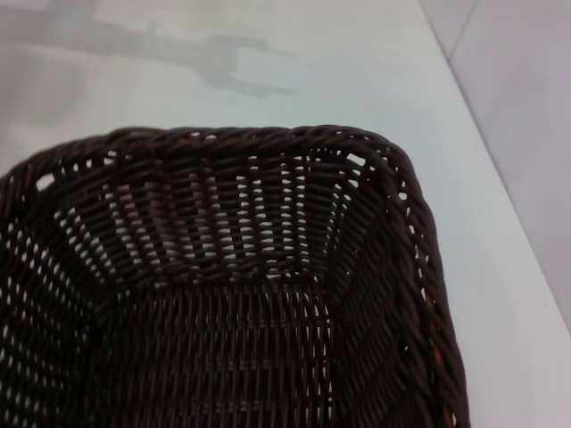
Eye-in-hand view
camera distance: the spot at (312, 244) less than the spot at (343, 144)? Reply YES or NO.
NO
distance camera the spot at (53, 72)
0.514 metres
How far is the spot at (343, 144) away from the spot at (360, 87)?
0.290 metres
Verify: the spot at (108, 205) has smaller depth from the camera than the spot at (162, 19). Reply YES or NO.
YES
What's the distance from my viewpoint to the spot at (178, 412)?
0.319 metres
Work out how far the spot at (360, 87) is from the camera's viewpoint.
0.579 metres
